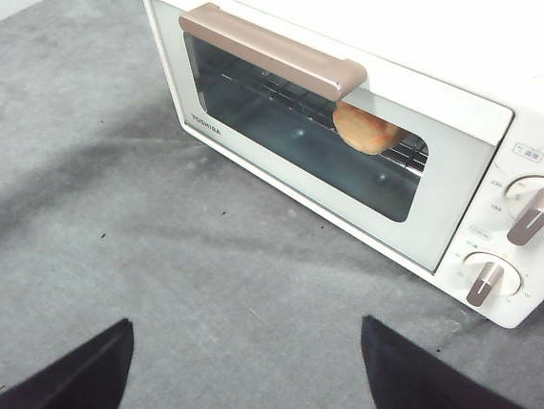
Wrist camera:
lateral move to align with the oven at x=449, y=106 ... Right by 0.11 meters.
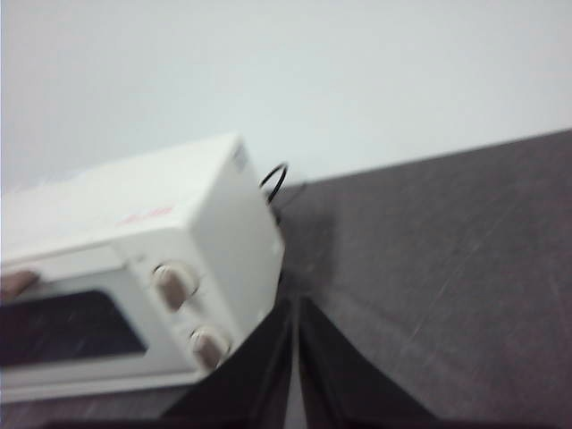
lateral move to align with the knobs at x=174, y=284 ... Left by 0.09 meters.
